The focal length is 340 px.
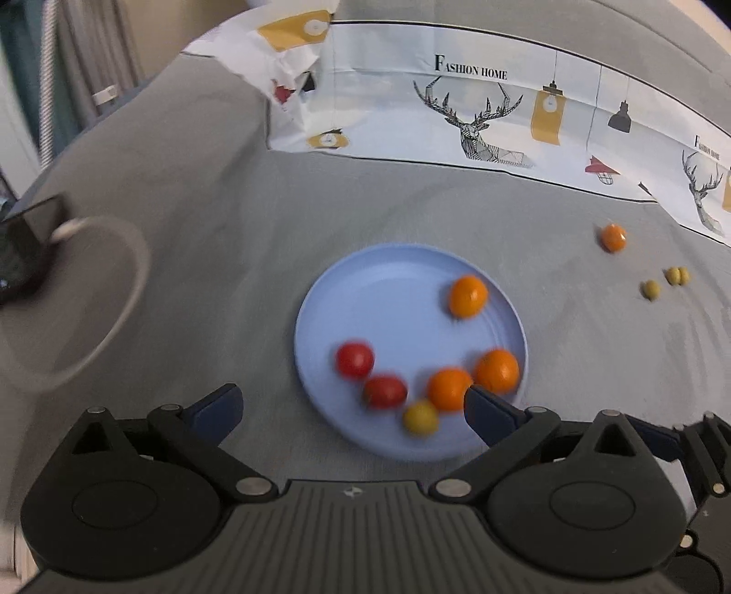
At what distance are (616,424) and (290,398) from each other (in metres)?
0.23

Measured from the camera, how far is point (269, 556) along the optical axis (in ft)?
0.13

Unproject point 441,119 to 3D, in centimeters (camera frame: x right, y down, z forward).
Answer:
(14.4, -31.7, 50.3)

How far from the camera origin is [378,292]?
313 mm

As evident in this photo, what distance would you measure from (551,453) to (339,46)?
57.8 centimetres

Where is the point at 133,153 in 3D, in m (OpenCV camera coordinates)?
(-0.177, -0.121, 0.208)

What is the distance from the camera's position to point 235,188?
0.31 m

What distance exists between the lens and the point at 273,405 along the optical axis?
256 mm

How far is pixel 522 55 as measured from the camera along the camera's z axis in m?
0.40

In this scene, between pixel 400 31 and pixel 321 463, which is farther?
pixel 400 31

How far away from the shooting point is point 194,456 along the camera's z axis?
6.7 cm

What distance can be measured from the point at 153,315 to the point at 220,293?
0.09 meters

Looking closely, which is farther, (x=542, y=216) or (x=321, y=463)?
(x=542, y=216)

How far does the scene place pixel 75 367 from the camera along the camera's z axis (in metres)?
0.13

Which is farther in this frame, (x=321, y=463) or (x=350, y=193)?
(x=350, y=193)

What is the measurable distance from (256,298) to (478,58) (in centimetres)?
50.4

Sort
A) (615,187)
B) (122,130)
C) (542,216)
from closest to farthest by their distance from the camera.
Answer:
1. (122,130)
2. (542,216)
3. (615,187)

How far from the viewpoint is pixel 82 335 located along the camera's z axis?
0.14 meters

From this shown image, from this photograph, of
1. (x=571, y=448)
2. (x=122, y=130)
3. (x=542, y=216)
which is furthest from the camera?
(x=542, y=216)

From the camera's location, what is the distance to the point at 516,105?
47.0 cm

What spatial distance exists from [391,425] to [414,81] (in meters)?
0.52

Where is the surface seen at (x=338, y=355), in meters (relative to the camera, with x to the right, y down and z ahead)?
(-0.014, 0.038, 0.262)

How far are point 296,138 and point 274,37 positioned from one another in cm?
16.8
